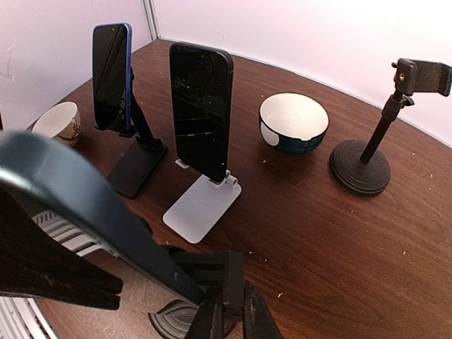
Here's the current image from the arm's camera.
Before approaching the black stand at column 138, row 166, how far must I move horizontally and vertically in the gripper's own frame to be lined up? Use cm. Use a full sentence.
Aligning the claw with the black stand at column 138, row 166 in the tool frame takes 15.5 centimetres to the left and 6.4 centimetres down.
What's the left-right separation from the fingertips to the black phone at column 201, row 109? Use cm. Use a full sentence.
Centering the tool tip on the black phone at column 201, row 109 calls for a sideways translation of 2.9 centimetres to the left.
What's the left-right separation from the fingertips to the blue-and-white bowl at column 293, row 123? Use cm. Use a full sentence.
Centering the tool tip on the blue-and-white bowl calls for a sideways translation of 10.9 centimetres to the right.
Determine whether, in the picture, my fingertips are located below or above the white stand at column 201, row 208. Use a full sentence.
In the picture, the fingertips are below the white stand at column 201, row 208.
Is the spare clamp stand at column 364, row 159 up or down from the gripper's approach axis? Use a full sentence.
In the gripper's own frame, the vertical direction toward the spare clamp stand at column 364, row 159 is down.
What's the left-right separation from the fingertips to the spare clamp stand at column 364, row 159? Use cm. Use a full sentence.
Centering the tool tip on the spare clamp stand at column 364, row 159 calls for a sideways translation of 21.3 centimetres to the right.
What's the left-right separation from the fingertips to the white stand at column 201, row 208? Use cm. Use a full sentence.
Centering the tool tip on the white stand at column 201, row 208 calls for a sideways translation of 4.1 centimetres to the left.
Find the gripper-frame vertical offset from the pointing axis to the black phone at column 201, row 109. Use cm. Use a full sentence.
The gripper's vertical error to the black phone at column 201, row 109, expressed in its own frame, is 4.8 centimetres up.
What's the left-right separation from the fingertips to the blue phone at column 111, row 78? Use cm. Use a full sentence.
Centering the tool tip on the blue phone at column 111, row 78 calls for a sideways translation of 15.5 centimetres to the left.
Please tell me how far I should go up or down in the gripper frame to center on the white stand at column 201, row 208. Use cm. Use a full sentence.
For the arm to point straight at the white stand at column 201, row 208, its up/down shift in gripper coordinates is 9.8 centimetres down.
